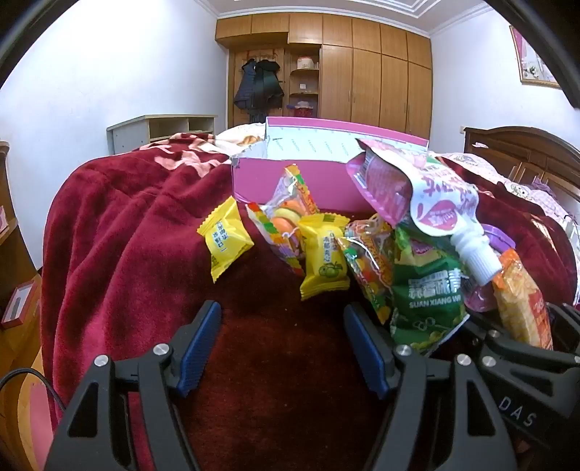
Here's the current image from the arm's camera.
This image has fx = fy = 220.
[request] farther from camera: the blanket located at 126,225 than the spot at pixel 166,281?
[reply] yep
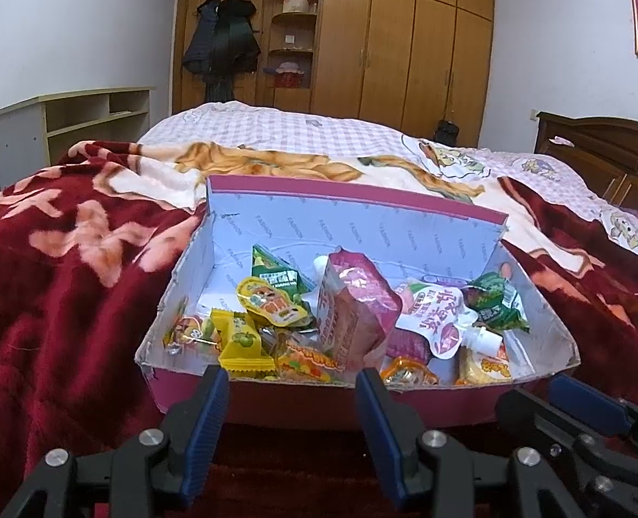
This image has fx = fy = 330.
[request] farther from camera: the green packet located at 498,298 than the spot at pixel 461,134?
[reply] nope
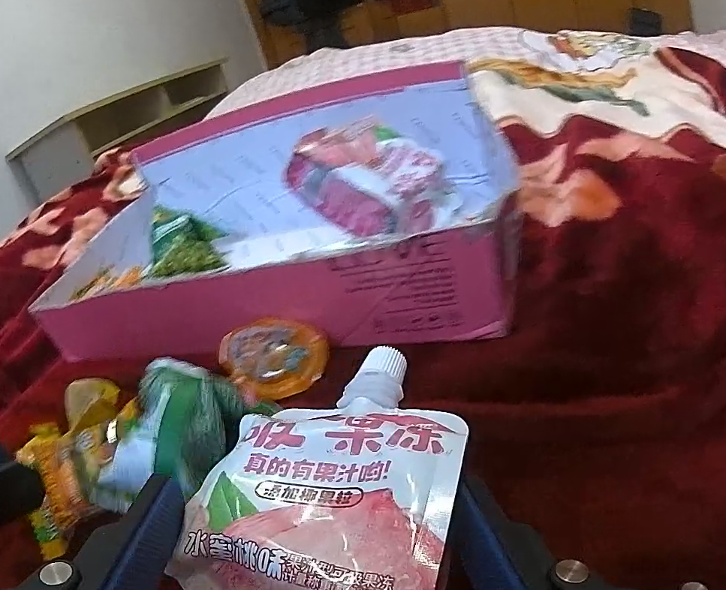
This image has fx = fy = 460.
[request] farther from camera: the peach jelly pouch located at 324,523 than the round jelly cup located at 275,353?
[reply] nope
